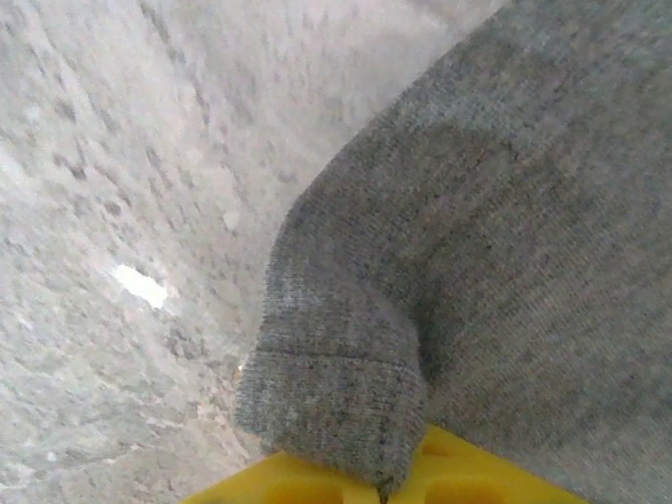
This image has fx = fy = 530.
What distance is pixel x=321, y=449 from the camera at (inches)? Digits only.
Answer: 2.8
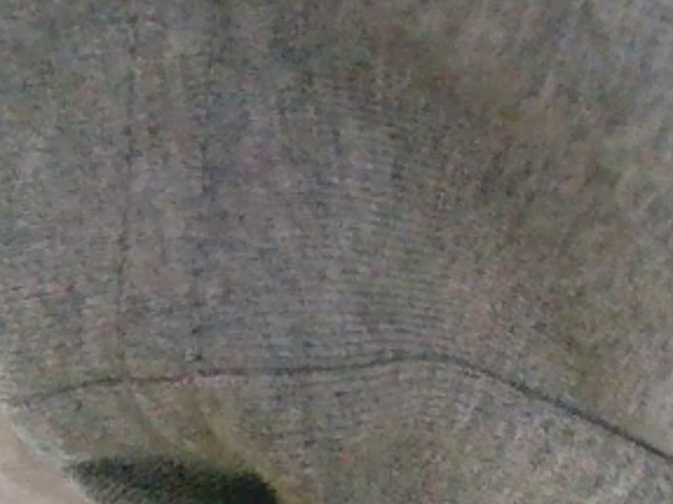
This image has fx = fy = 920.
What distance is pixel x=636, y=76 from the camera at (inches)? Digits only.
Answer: 3.2
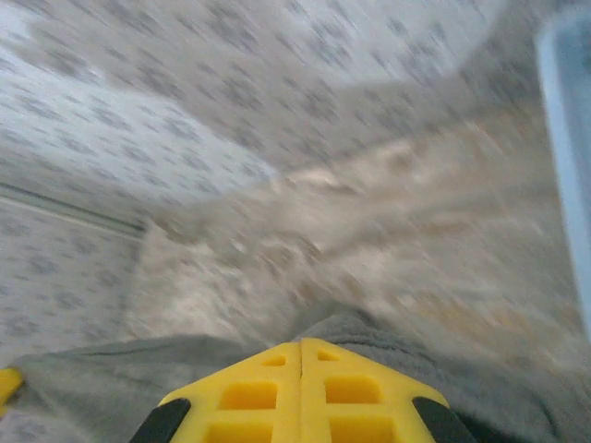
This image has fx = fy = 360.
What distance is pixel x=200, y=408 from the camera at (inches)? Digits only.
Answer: 2.4
